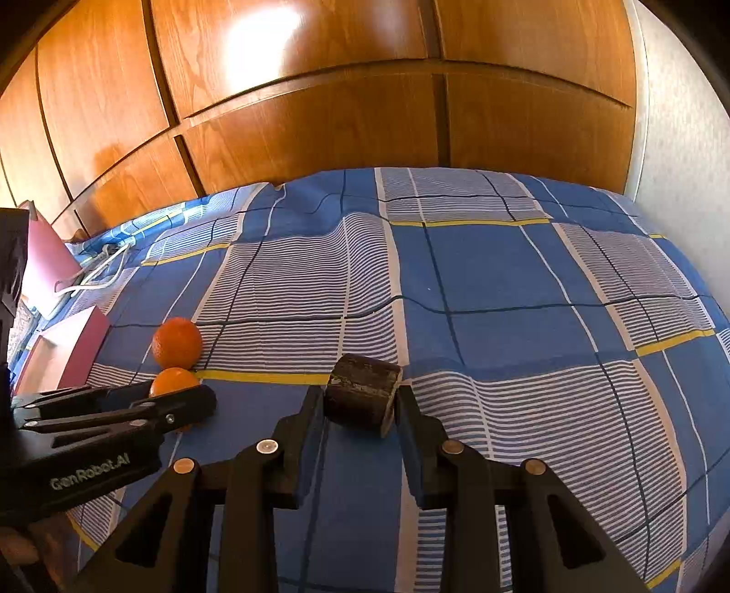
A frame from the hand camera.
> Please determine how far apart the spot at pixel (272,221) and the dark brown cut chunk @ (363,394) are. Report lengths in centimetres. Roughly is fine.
It comes to 24 centimetres.
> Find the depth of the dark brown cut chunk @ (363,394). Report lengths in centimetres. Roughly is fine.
11 centimetres or so.
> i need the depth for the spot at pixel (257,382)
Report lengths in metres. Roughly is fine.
The camera is 0.15 metres from the spot at pixel (257,382).
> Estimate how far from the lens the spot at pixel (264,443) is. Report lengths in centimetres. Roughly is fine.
It's 7 centimetres away.
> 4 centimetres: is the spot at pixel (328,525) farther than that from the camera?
Yep
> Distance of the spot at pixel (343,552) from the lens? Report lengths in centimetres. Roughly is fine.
8 centimetres, roughly.
